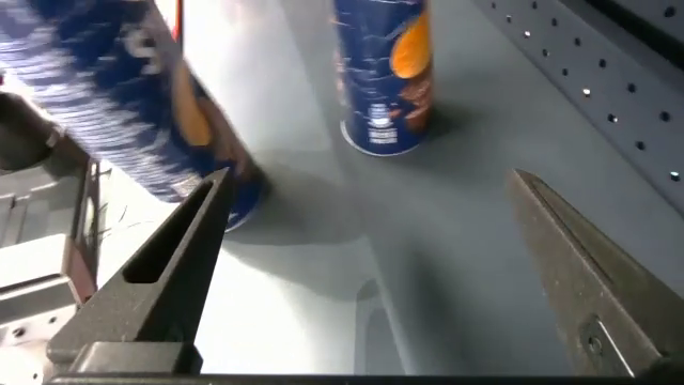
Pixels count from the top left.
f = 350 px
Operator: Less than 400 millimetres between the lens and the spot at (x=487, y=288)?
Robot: Yes
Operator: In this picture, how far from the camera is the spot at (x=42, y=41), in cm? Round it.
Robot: About 12 centimetres
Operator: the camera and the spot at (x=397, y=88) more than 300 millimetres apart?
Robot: No
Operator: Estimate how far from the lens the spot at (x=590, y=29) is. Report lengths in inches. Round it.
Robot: About 9 inches
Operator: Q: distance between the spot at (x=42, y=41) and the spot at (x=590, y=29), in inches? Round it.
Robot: About 11 inches
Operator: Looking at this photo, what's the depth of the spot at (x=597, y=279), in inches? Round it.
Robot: About 3 inches
